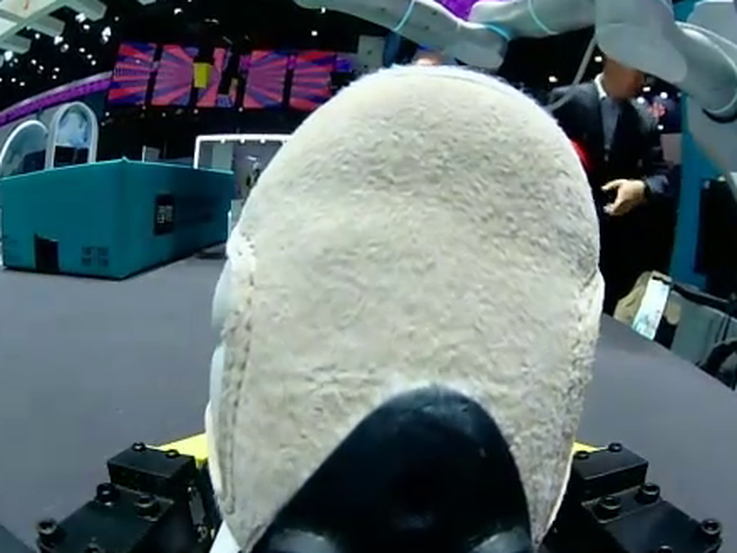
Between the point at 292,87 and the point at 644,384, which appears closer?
the point at 644,384

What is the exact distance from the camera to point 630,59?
320 mm

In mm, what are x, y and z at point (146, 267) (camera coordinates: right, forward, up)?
(-292, 401, 18)

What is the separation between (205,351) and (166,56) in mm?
5902

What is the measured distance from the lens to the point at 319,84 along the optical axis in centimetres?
472.7

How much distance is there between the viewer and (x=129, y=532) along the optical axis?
0.040 m

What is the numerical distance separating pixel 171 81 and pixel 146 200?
17.817ft

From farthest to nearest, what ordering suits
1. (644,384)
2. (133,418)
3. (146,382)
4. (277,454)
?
(644,384)
(146,382)
(133,418)
(277,454)

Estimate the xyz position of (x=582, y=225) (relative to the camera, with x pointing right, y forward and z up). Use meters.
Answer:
(0.035, 0.050, 0.009)

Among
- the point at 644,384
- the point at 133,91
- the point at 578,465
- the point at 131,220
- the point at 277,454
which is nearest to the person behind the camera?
the point at 277,454

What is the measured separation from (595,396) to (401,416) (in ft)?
0.704

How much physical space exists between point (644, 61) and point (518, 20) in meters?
0.295

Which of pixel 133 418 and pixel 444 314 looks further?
pixel 133 418

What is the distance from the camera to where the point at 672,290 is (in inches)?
35.49

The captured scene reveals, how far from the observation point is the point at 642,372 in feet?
0.739

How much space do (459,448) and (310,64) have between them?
222.50 inches

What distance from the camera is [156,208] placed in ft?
1.340

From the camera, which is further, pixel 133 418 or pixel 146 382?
pixel 146 382

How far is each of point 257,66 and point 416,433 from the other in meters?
5.641

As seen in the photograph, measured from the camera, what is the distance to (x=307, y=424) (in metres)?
0.045

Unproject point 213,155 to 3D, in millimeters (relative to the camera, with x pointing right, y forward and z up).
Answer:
(-2207, 4502, 1748)

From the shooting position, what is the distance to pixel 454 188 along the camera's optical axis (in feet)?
0.158

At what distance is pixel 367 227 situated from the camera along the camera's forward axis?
4.8 centimetres
